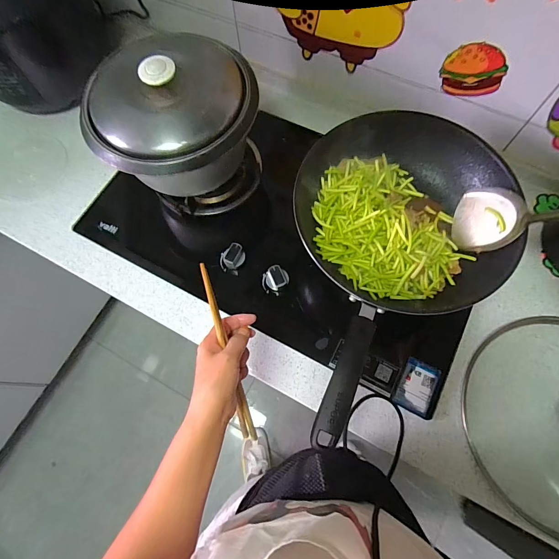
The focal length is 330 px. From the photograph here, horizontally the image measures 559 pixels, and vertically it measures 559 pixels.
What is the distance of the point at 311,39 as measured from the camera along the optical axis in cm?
65.0

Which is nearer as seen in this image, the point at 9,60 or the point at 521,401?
the point at 521,401

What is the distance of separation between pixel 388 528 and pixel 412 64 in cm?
72.7

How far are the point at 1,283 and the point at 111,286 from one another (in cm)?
58.3

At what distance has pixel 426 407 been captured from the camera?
532 mm

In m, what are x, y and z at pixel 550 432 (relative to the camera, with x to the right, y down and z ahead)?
(0.431, 0.244, 0.529)

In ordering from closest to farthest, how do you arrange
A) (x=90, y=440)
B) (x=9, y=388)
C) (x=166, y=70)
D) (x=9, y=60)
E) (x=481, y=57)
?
(x=166, y=70) → (x=481, y=57) → (x=9, y=60) → (x=9, y=388) → (x=90, y=440)

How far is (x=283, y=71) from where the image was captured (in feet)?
2.418

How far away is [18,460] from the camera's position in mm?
1190

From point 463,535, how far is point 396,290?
1133mm

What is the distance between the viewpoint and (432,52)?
600mm

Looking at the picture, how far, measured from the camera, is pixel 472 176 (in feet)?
1.790

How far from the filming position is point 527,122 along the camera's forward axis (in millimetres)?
585

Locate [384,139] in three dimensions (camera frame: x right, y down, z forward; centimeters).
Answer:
(18.5, -24.6, 58.6)

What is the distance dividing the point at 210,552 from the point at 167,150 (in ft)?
1.636

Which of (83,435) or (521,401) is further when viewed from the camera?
(83,435)

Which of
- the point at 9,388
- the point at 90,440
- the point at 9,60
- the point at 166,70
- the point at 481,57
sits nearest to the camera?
the point at 166,70

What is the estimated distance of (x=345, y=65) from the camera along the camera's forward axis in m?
0.661

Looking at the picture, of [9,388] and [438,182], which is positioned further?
[9,388]

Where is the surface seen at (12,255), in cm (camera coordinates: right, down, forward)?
(-77.1, -6.8, 96.2)

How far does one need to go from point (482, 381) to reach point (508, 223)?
257 millimetres

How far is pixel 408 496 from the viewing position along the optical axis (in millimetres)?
1195

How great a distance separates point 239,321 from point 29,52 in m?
0.733
